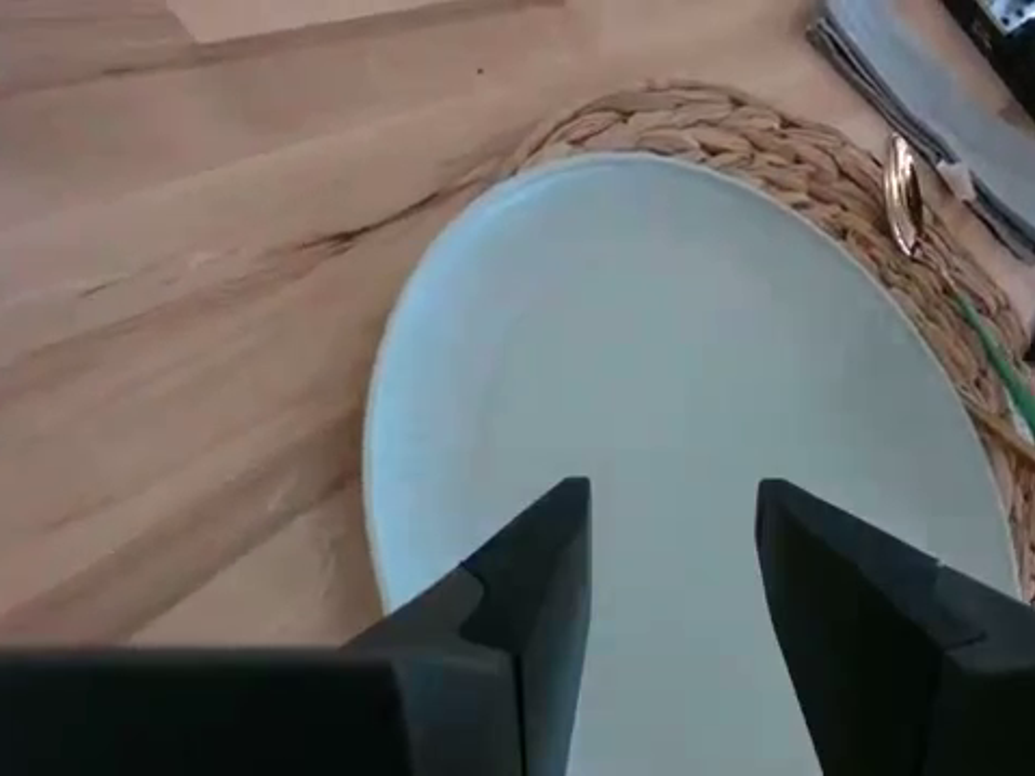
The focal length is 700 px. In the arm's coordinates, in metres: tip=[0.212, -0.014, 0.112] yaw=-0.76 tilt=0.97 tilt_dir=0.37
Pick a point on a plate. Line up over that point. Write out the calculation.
Plate: pixel (647, 342)
Where the gripper would land: (441, 630)
Gap right in the picture ≈ 0.057 m
Gap up in the picture ≈ 0.103 m
Picture right, in the arm's axes = (cos(yaw), sin(yaw)) = (cos(-0.76), sin(-0.76)) = (0.725, -0.689)
Picture up, in the arm's axes = (-sin(yaw), cos(yaw)) = (0.689, 0.725)
Move = gap right × picture right + gap up × picture up = 0.057 × (0.725, -0.689) + 0.103 × (0.689, 0.725) = (0.112, 0.035) m
Goal = tip + move = (0.212, -0.014) + (0.112, 0.035) = (0.324, 0.021) m
Length of the move = √(0.112² + 0.035²) = 0.117 m
Already lined up (within 0.02 m)? 0.117 ≥ 0.02, so no
